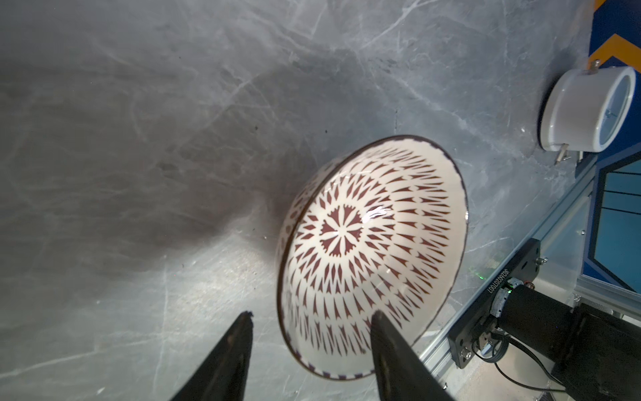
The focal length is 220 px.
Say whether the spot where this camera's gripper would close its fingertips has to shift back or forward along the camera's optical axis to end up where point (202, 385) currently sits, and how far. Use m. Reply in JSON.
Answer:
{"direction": "back", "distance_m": 0.035}

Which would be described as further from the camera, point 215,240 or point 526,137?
point 526,137

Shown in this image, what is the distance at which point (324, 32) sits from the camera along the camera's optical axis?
12.8 centimetres

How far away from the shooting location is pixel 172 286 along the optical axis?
119 mm

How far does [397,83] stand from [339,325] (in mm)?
154

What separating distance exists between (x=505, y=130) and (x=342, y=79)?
0.689ft

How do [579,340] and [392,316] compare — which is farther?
[579,340]

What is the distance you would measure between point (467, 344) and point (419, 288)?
0.768 ft

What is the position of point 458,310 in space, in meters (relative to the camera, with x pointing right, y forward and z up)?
(0.178, 0.275, -0.131)

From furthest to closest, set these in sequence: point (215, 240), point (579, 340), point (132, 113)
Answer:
point (579, 340), point (215, 240), point (132, 113)

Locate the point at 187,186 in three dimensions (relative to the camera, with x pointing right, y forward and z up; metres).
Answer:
(-0.063, 0.112, 0.005)

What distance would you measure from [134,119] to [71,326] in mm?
93

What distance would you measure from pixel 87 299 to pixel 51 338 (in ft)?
0.067

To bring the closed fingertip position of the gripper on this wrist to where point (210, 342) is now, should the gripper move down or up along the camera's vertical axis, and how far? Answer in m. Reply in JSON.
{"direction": "down", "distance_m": 0.031}

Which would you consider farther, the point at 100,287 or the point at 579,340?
the point at 579,340

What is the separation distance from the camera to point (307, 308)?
0.124 meters

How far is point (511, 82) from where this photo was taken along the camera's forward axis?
0.737 feet

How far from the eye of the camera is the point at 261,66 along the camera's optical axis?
11.7 cm

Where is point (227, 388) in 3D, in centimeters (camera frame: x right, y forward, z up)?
(-2.7, 7.0, -5.6)

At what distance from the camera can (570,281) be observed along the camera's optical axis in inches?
18.68

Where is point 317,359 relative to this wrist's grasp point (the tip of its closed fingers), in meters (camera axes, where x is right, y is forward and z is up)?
(0.002, 0.011, -0.021)

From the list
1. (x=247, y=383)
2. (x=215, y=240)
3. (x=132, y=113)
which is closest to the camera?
(x=132, y=113)

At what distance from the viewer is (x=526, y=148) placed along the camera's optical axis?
0.267m

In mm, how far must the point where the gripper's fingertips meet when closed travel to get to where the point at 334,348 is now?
34

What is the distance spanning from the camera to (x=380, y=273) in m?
0.152

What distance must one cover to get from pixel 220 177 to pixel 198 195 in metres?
0.014

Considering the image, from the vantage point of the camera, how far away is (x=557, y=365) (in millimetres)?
240
